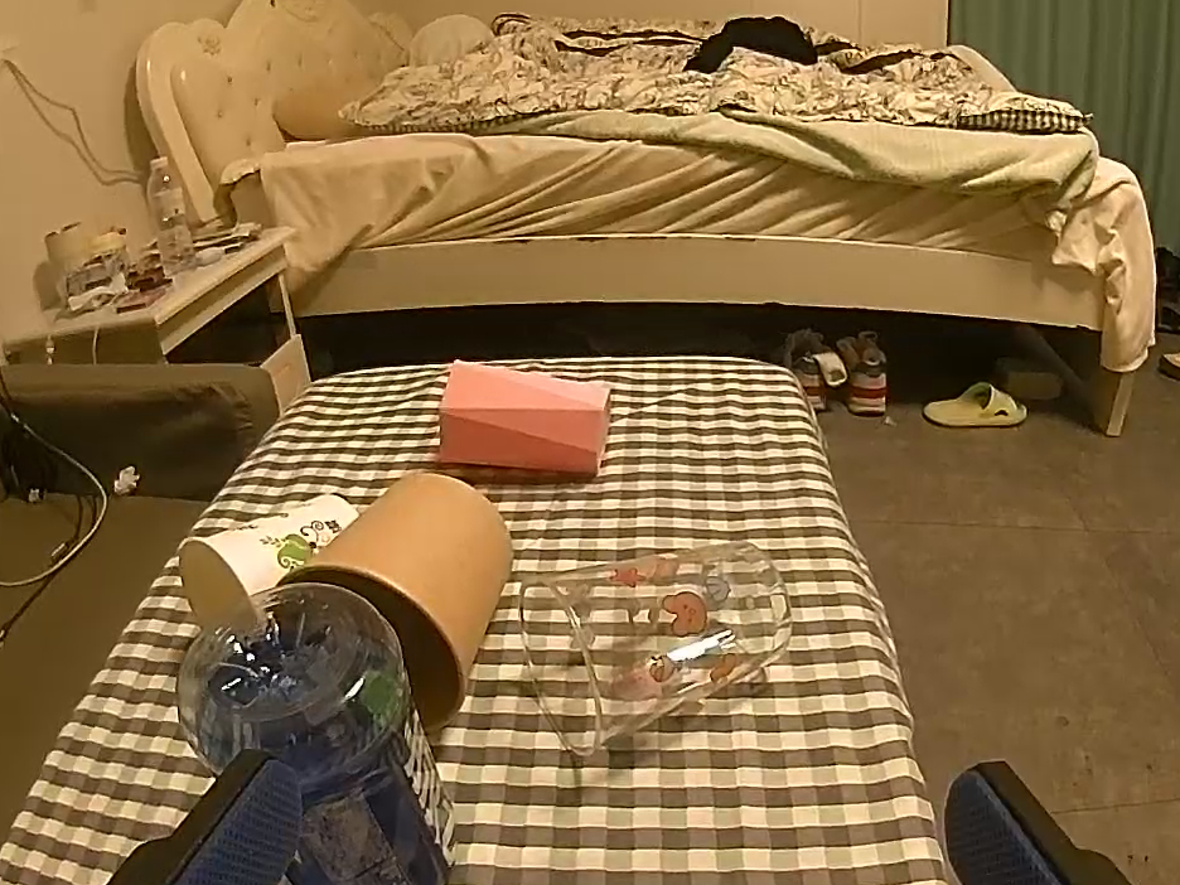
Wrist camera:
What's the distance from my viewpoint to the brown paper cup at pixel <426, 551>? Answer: 29.8 cm
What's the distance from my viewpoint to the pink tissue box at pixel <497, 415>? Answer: 44.7 cm
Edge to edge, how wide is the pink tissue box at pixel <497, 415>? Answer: 5.8 cm
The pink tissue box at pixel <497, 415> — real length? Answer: 9.9 cm
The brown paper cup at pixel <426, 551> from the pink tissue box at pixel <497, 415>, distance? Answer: 16.8 cm
